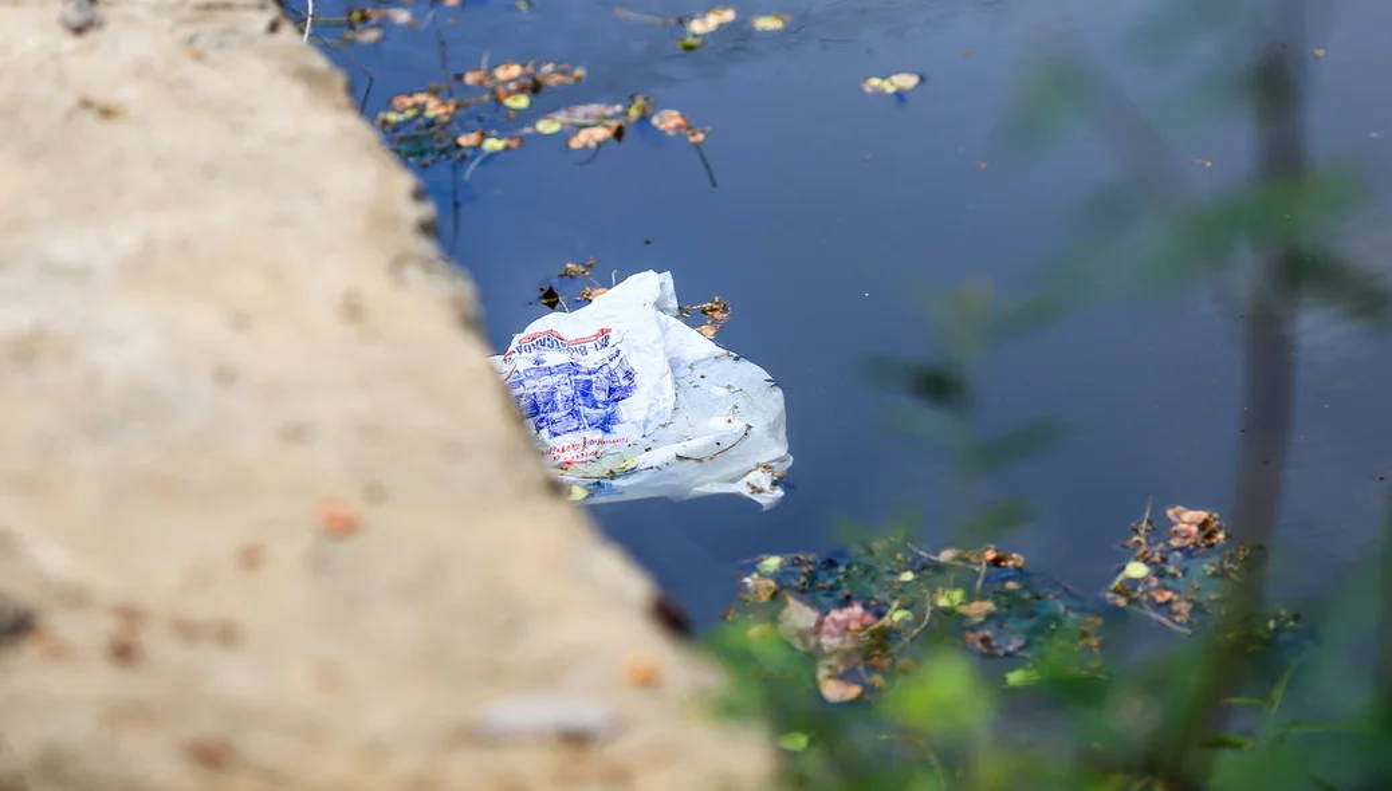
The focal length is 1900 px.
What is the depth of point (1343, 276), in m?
1.526
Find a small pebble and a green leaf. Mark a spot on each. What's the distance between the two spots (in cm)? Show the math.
Small pebble: pixel (546, 719), depth ~ 160.6 cm
Green leaf: pixel (943, 697), depth ~ 149.8 cm
Offset in the image plane ~ 32.2 cm
Depth offset = 160.6 - 149.8 = 10.8 cm
Straight-line distance = sqrt(offset in the image plane**2 + depth offset**2) = sqrt(32.2**2 + 10.8**2) = 34.0 cm
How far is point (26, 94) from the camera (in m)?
2.259
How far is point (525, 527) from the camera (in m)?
1.726
